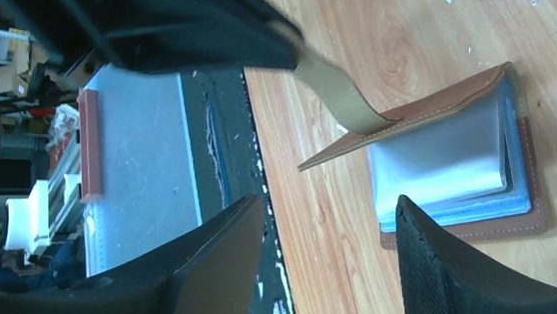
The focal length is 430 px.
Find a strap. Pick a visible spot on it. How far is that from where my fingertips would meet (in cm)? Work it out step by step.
Where the fingertips would meet: pixel (325, 204), depth ≈ 14.9 cm
Strap: pixel (318, 72), depth ≈ 18.7 cm
Ahead = object depth − fingertip depth = 18.7 − 14.9 = 3.8 cm
Right of the fingertips ≈ -0.4 cm
Down from the fingertips ≈ -5.2 cm
Straight-line distance = √(ahead² + right² + down²) = √(3.8² + (-0.4)² + (-5.2)²) = 6.5 cm
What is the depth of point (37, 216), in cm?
92.9
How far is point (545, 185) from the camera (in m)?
0.21
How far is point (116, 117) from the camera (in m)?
0.70
